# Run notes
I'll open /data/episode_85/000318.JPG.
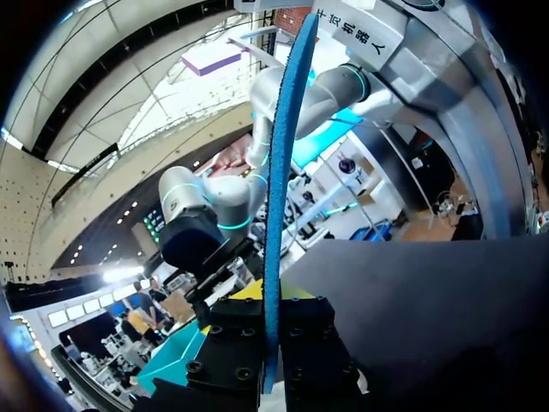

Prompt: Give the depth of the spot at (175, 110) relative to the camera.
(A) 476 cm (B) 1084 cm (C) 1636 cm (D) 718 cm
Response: A

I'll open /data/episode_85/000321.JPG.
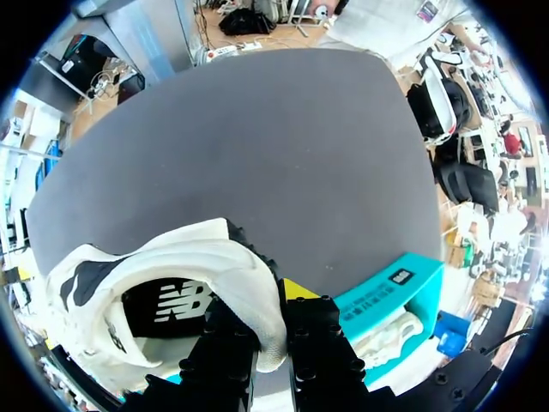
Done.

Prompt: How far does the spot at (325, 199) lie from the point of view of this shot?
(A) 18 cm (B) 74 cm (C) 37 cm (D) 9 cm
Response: C

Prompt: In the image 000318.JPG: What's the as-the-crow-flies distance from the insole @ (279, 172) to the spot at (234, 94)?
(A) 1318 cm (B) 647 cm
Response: B

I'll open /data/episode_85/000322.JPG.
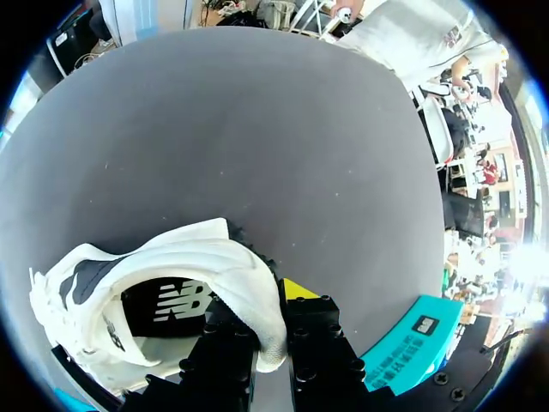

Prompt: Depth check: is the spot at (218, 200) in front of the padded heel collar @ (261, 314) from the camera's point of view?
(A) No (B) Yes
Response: A

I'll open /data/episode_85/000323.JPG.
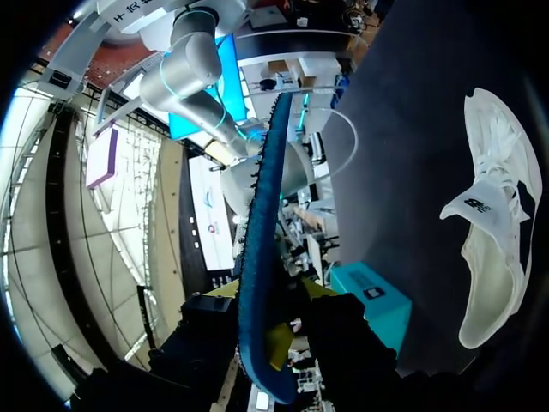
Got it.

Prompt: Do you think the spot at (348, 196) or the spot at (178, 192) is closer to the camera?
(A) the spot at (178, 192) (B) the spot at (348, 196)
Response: B

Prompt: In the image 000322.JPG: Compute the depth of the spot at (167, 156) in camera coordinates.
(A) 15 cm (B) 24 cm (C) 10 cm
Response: A

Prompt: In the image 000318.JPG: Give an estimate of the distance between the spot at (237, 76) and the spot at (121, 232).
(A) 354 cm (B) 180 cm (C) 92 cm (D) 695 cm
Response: D

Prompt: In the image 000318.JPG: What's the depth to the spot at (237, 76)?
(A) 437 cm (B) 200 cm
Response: A

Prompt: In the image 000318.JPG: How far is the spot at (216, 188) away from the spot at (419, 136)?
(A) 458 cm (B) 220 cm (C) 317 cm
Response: B

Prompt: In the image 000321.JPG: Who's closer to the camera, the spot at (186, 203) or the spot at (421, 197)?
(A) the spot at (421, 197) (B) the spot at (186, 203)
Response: B

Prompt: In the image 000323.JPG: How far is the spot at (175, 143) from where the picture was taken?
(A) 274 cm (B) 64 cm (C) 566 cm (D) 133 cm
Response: C

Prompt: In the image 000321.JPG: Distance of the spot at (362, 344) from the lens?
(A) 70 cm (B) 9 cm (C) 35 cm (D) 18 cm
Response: C

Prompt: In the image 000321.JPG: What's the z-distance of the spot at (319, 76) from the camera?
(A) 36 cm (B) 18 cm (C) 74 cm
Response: A

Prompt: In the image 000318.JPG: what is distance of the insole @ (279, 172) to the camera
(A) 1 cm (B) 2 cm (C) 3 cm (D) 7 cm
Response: D

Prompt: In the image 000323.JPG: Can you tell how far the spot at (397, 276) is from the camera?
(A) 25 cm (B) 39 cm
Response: B

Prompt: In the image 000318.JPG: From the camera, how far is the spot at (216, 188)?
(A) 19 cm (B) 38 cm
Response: B

